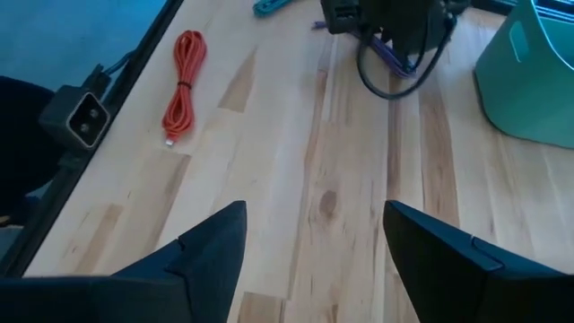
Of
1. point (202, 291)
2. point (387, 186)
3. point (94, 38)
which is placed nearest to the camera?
point (202, 291)

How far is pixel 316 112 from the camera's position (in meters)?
0.369

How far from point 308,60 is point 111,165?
0.910ft

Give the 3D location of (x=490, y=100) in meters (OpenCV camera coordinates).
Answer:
(0.275, -0.084, 0.401)

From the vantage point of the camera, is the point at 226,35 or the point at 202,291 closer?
the point at 202,291

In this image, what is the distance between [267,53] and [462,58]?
0.313 m

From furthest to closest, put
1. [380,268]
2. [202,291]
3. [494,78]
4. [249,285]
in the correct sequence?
[494,78] → [380,268] → [249,285] → [202,291]

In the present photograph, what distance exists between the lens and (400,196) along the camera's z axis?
1.095ft

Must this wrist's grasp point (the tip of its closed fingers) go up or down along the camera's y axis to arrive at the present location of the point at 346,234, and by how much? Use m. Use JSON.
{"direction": "down", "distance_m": 0.058}

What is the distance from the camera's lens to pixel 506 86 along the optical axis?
0.371 m

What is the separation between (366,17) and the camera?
0.341 m

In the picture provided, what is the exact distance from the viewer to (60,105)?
0.849 feet

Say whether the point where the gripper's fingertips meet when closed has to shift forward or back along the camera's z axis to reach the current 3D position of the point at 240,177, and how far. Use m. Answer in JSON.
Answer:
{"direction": "forward", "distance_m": 0.204}

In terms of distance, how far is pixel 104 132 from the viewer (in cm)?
30.9

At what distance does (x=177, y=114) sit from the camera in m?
0.323

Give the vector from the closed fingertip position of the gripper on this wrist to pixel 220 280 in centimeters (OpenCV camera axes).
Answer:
(-3.0, 1.3, -3.3)

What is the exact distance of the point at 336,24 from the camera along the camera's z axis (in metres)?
0.338

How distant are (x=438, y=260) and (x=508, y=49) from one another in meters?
0.419

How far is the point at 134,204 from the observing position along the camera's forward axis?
28.3 centimetres

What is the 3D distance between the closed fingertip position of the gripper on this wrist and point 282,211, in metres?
0.199

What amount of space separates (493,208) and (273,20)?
1.288 ft

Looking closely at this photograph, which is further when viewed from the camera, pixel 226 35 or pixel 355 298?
pixel 226 35

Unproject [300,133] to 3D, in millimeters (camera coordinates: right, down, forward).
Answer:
(9, -34, 351)

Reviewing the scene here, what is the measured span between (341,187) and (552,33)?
1.316ft

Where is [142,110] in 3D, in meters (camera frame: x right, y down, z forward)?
(-0.174, -0.058, 0.331)

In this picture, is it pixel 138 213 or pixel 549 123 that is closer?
pixel 138 213

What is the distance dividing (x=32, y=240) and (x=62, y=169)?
0.232 feet
